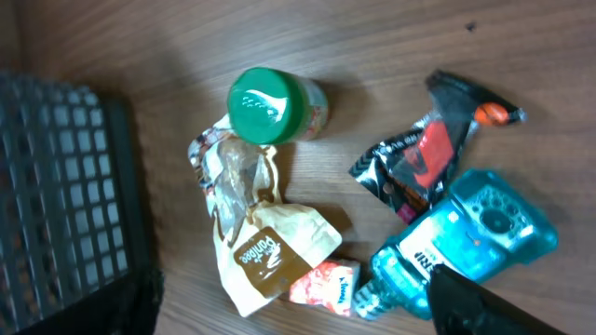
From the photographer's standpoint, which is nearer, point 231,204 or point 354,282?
point 354,282

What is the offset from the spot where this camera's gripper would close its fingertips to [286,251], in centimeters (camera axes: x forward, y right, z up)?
(20.8, -0.9, -5.0)

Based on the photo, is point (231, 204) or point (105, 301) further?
point (231, 204)

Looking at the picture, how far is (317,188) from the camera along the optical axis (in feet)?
1.09

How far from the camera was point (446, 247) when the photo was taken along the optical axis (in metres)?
0.24

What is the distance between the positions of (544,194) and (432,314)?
0.703 feet

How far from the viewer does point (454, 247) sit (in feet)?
0.78

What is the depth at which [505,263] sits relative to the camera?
22.6cm

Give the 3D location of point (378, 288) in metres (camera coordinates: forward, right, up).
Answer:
(0.279, 0.077, -0.114)

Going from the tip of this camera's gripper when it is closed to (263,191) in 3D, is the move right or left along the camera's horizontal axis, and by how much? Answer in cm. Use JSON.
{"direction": "left", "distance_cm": 3.6}

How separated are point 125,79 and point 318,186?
1.184 feet

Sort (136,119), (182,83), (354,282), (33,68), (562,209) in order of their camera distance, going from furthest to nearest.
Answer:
(33,68), (136,119), (182,83), (354,282), (562,209)

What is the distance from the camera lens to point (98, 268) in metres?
0.41

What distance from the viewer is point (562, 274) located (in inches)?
9.36

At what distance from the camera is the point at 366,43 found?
0.29m

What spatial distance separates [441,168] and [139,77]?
1.425ft

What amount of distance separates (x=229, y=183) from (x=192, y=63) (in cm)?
18.0

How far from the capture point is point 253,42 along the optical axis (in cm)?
34.9

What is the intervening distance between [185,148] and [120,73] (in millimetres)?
180

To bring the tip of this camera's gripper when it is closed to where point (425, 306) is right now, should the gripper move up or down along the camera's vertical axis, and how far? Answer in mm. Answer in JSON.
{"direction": "down", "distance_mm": 82}

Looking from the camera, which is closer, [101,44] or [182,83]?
[182,83]

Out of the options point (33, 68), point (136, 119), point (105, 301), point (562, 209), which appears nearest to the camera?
point (105, 301)

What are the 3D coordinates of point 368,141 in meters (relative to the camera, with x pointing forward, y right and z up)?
(0.299, 0.072, 0.024)

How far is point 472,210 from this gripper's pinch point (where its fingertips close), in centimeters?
19.1

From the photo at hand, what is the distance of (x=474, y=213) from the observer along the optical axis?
0.748 ft

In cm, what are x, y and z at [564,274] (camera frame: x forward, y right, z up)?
(23.7, 21.4, -8.5)

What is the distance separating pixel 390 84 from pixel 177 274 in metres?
0.41
